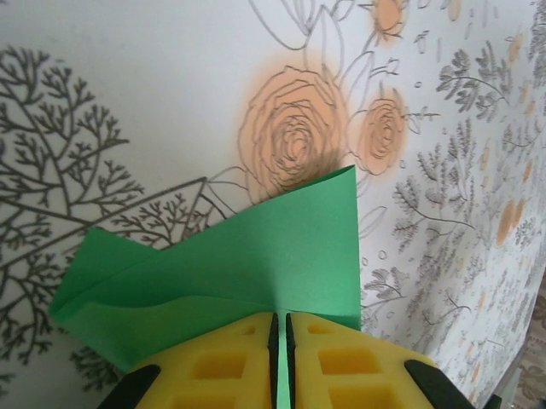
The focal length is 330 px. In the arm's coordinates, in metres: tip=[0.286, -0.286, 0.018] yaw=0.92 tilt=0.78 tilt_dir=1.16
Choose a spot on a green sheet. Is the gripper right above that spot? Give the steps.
Green sheet: at (131, 298)
Where the gripper would land: (273, 320)
Offset right in the image ≈ -0.037 m
Offset up in the image ≈ 0.024 m
Image right, in the arm's axes = (cos(yaw), sin(yaw)) = (cos(0.92), sin(0.92)) = (0.606, 0.796)
Image up, in the arm's axes = (-sin(yaw), cos(yaw)) = (-0.796, 0.606)
Move = offset right * image right + offset up * image up = -0.037 * (0.606, 0.796) + 0.024 * (-0.796, 0.606) = (-0.042, -0.015) m
New position = tip + move = (0.286, -0.286) + (-0.042, -0.015) = (0.244, -0.301) m
Distance to move = sqrt((-0.042)^2 + (-0.015)^2) = 0.045 m
Lined up (within 0.02 m)? 0.045 >= 0.02, so no
